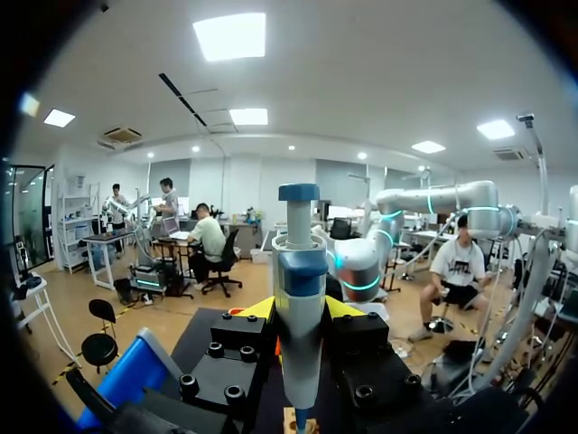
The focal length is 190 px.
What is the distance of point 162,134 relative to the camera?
9.364 feet

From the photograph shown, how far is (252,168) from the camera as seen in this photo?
5027 millimetres

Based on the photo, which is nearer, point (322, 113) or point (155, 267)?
point (155, 267)

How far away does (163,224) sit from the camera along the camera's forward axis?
6.759ft

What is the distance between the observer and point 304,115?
2.75 meters

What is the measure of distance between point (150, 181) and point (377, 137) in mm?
6597

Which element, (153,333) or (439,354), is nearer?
(439,354)

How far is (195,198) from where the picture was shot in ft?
16.43

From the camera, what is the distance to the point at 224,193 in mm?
5147

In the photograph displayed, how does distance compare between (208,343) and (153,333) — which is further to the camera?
(153,333)

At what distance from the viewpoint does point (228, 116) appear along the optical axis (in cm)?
264.7

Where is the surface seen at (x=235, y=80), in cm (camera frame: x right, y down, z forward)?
(-73.4, -169.3, 167.3)

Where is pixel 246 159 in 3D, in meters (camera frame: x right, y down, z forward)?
(-1.443, -1.846, 4.959)

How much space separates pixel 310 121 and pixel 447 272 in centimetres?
304.3

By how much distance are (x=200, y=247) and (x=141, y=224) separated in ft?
3.48

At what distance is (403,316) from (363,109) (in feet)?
9.38

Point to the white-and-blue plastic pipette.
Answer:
[300,272]

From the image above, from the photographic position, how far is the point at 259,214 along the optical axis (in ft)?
13.90
